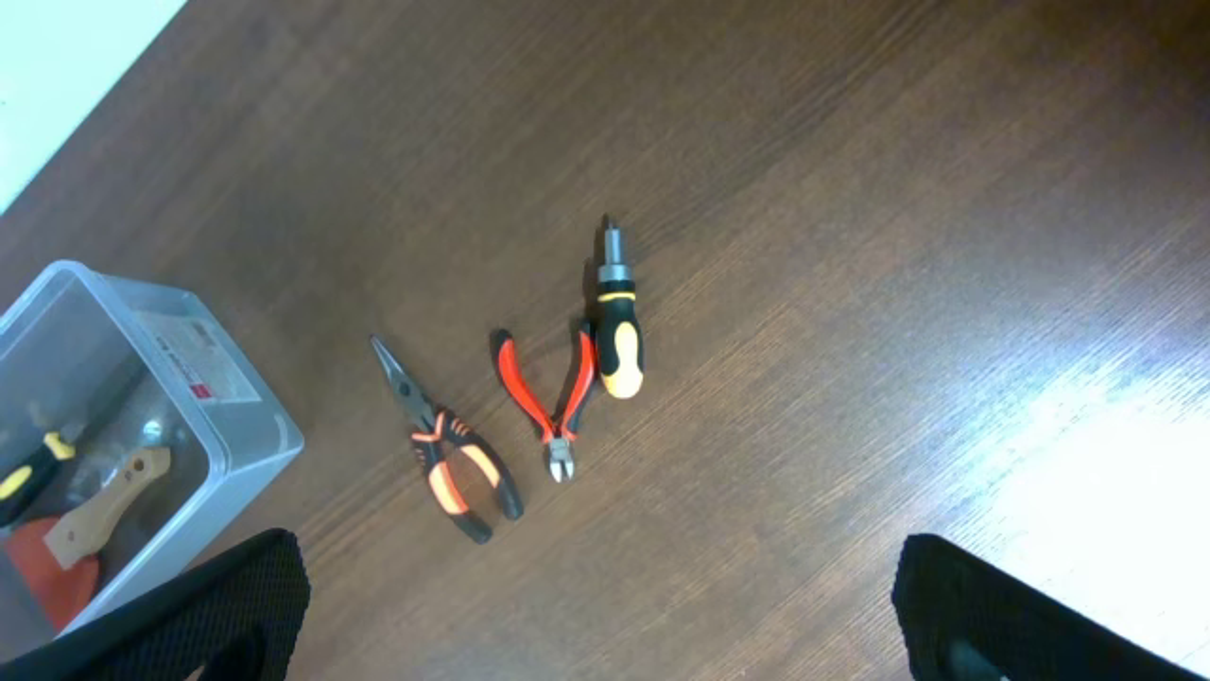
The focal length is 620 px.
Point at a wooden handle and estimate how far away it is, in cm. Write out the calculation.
Position in the image: (82, 530)
Opposite edges: (57, 557), (165, 448)
Size in the image = √((165 - 57)² + (557 - 448)²) = 153 px
Physical size ≈ 12.4 cm
Distance from the camera = focal length × physical size / size in the image = 620 × 12.4 / 153 = 50.2 cm
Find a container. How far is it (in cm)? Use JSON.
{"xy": [99, 330], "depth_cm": 43.9}
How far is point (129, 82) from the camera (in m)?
0.505
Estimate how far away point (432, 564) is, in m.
0.445
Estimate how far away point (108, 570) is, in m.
0.497
